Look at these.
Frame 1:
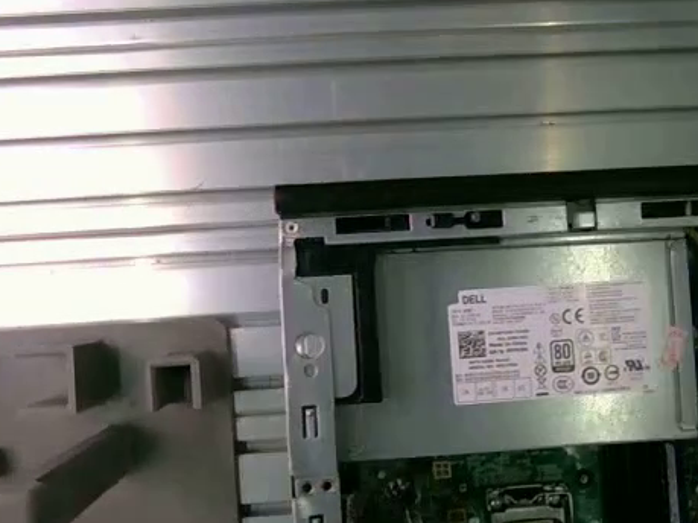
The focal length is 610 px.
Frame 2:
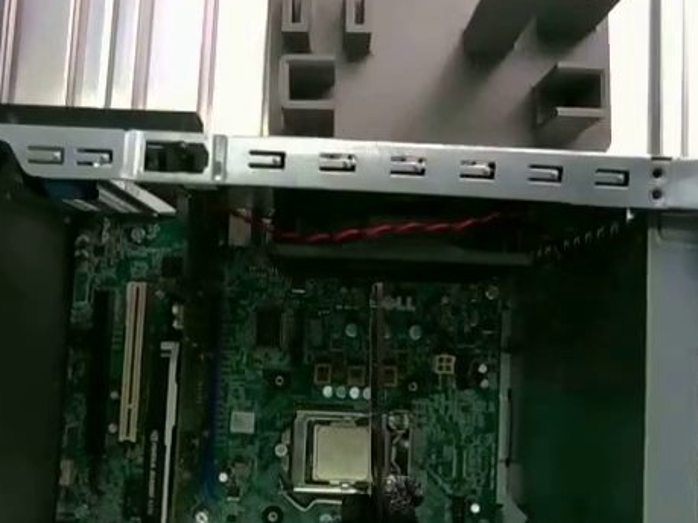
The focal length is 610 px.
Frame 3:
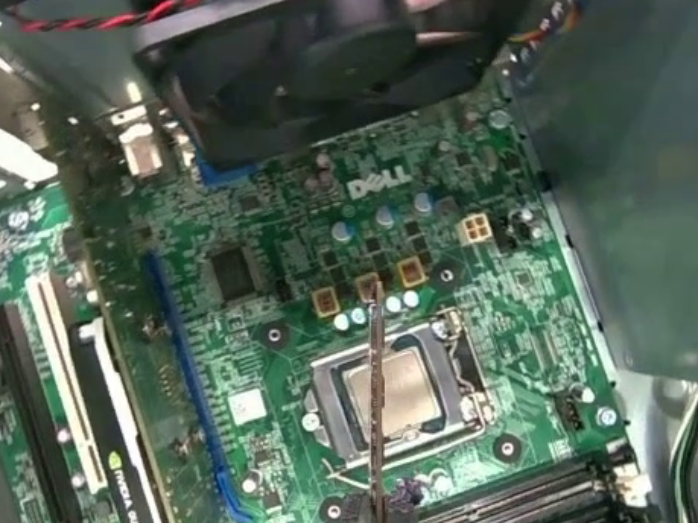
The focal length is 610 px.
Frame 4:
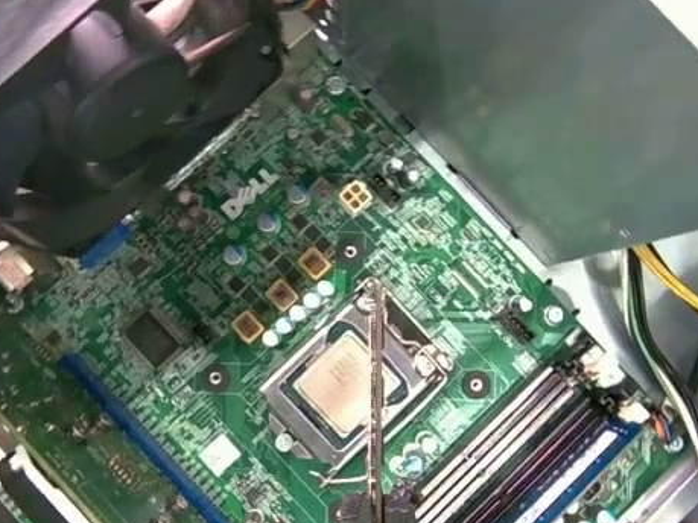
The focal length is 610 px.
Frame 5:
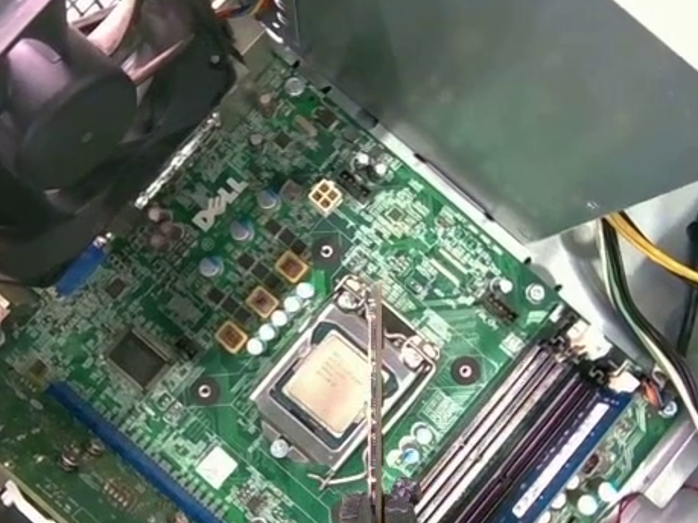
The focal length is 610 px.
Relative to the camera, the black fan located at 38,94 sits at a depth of 13.3 cm.
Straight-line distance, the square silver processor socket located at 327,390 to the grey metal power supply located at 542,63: 14.5 cm.
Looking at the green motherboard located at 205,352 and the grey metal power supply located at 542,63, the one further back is the green motherboard.
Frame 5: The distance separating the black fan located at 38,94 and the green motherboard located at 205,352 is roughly 13.4 cm.
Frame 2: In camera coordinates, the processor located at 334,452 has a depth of 33.0 cm.
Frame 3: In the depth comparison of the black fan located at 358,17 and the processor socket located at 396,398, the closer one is the black fan.
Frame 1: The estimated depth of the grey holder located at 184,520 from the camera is 36.1 cm.
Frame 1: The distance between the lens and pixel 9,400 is 36.1 cm.
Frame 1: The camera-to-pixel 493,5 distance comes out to 39.6 cm.
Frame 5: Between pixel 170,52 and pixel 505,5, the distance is 9.1 cm.
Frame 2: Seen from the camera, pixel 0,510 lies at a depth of 25.1 cm.
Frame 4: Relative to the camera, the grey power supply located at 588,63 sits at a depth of 14.3 cm.
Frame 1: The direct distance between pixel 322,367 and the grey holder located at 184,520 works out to 21.5 cm.
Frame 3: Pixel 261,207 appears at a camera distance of 25.2 cm.
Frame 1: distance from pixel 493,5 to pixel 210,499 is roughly 36.1 cm
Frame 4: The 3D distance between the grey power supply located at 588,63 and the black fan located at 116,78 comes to 10.9 cm.
